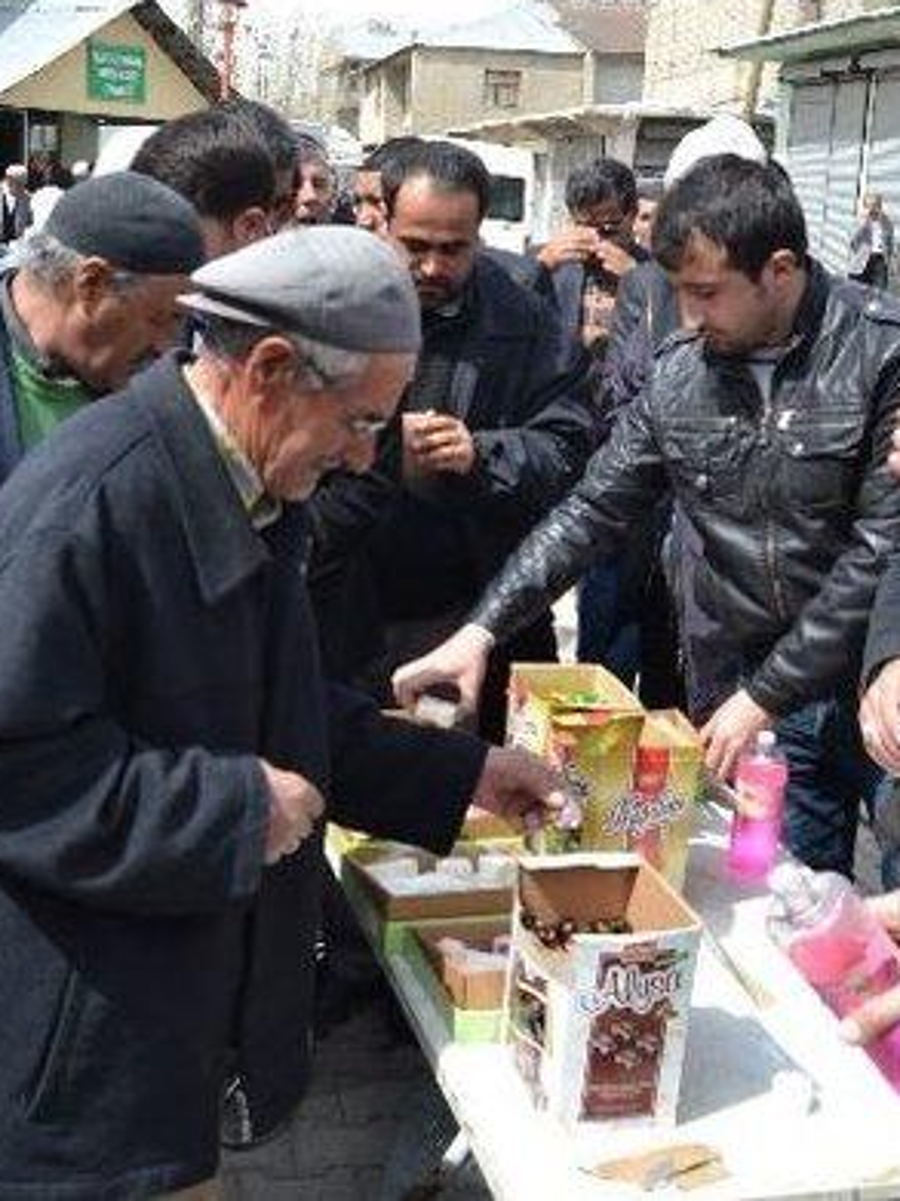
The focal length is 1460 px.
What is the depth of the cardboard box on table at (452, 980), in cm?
202.1
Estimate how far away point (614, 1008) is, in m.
1.771
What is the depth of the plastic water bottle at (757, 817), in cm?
252.0
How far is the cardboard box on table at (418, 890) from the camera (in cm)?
230.7
